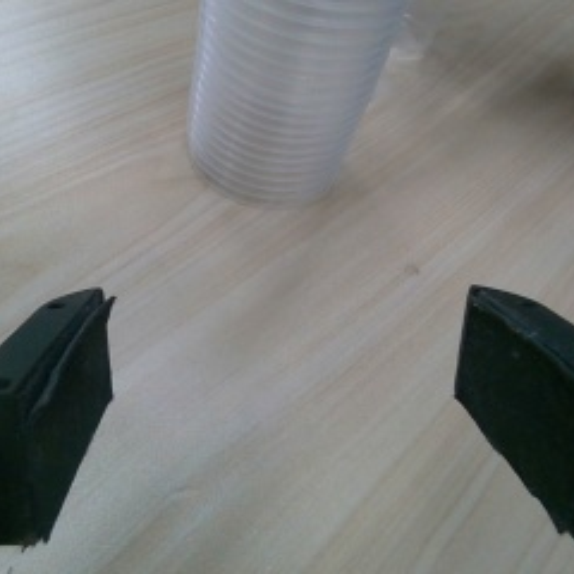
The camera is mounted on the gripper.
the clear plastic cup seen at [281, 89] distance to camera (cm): 17.7
